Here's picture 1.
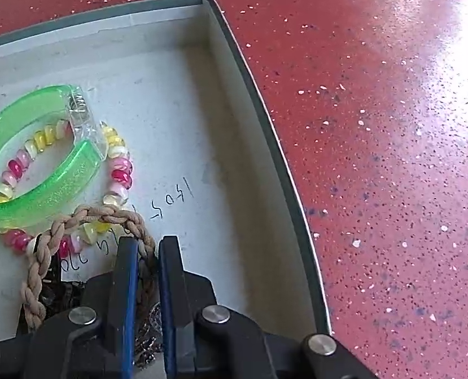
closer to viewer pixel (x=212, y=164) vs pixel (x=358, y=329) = Pixel (x=358, y=329)
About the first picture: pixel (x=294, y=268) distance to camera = 0.113 metres
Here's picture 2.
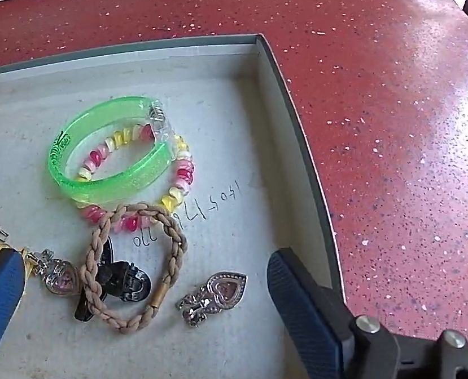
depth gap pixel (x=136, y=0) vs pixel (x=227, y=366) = 0.164 metres
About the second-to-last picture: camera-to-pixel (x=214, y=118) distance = 0.164 metres
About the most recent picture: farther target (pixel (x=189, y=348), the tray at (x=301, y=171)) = The tray at (x=301, y=171)
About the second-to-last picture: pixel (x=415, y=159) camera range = 0.166 metres
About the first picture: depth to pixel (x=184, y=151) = 0.155 metres
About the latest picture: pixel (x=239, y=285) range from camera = 0.156 metres
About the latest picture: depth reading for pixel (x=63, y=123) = 0.209 metres
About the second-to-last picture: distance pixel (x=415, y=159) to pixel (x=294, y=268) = 0.101 metres
